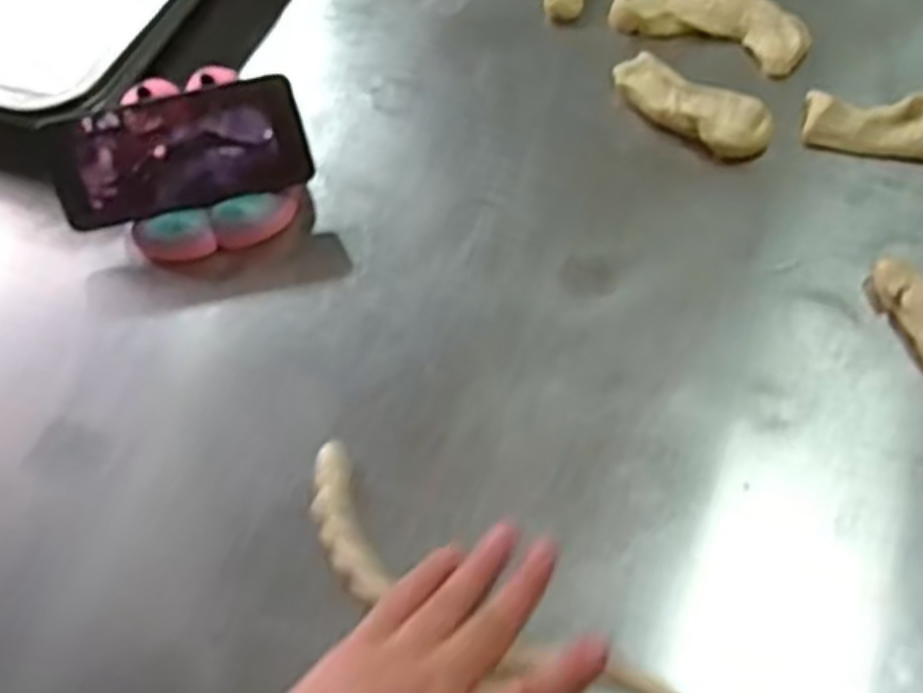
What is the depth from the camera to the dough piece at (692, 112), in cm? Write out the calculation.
Edges: (612, 74), (770, 141)
Real span parallel to the image plane ≈ 12.3 cm
Span in the image = sqrt((770 - 612)^2 + (141 - 74)^2) = 172 px
Focal length ≈ 940 px
Depth = focal length * real span / span in the image = 940 * 12.3 / 172 = 67.2 cm
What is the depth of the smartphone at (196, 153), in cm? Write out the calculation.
Edges: (52, 180), (304, 126)
Real span parallel to the image plane ≈ 16.6 cm
Span in the image = sqrt((304 - 52)^2 + (180 - 126)^2) = 258 px
Depth = focal length * real span / span in the image = 940 * 16.6 / 258 = 60.5 cm
